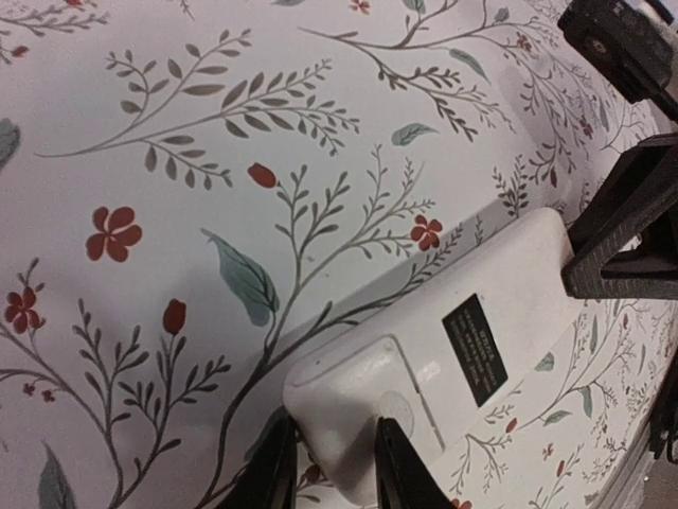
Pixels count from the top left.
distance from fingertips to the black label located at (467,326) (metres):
0.054
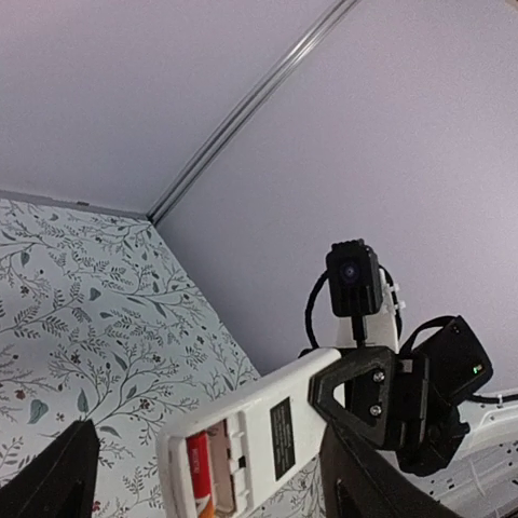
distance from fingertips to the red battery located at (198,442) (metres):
0.025
